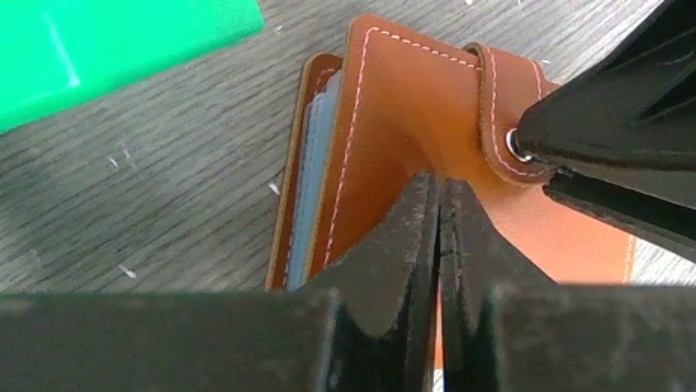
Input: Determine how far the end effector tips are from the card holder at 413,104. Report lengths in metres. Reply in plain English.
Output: Distance from the fingertips to the card holder at 413,104: 0.020 meters.
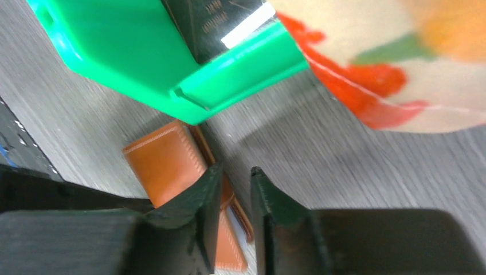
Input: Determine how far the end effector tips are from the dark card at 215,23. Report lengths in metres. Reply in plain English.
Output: Distance from the fingertips to the dark card at 215,23: 0.081 meters.
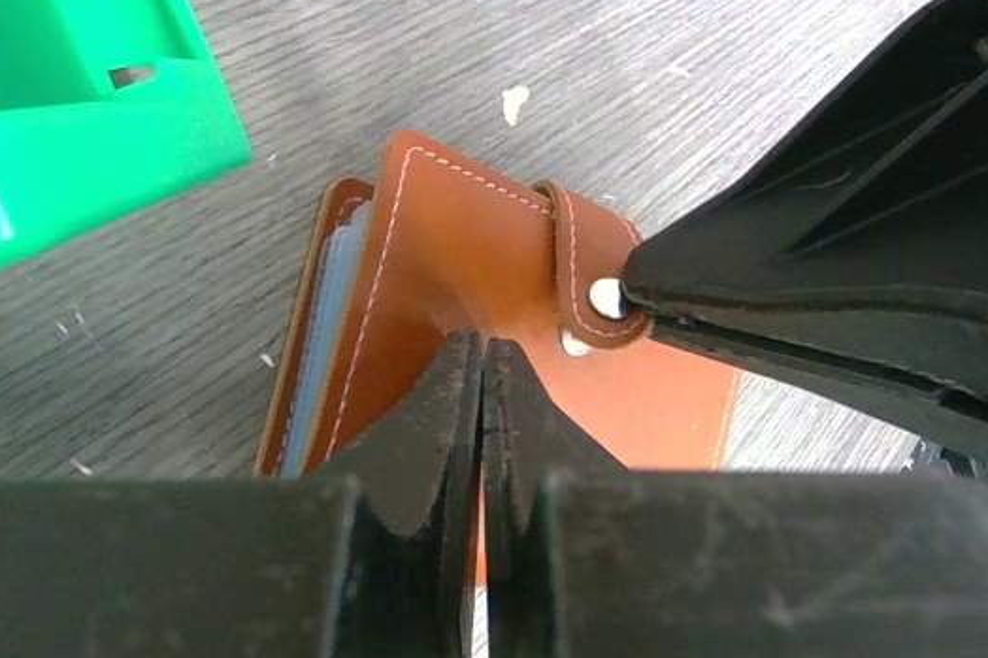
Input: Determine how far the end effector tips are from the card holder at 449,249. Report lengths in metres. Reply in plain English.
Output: Distance from the fingertips to the card holder at 449,249: 0.020 meters.
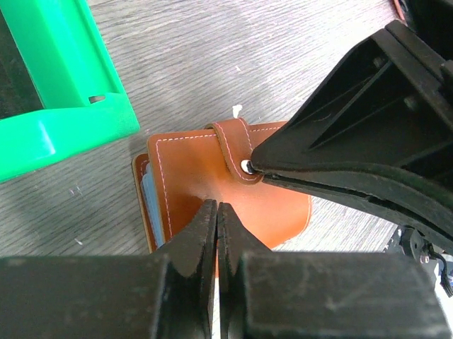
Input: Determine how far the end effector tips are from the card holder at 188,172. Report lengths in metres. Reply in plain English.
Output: Distance from the fingertips to the card holder at 188,172: 0.022 meters.
